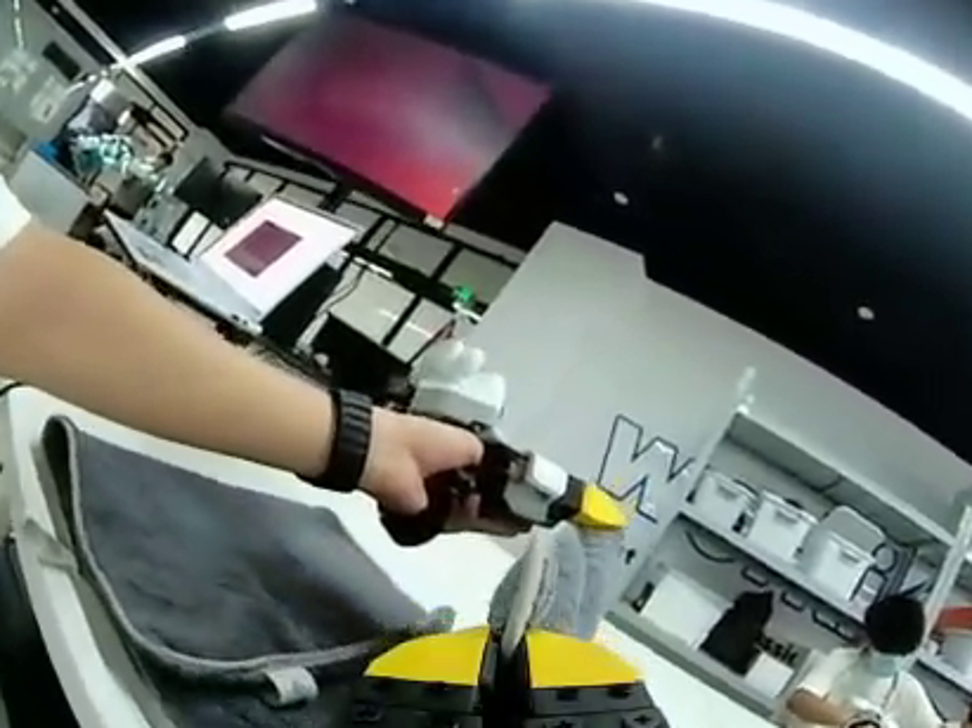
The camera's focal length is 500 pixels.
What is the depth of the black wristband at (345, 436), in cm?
30.9
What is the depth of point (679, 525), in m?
2.659
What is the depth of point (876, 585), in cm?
213.2
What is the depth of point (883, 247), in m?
1.769
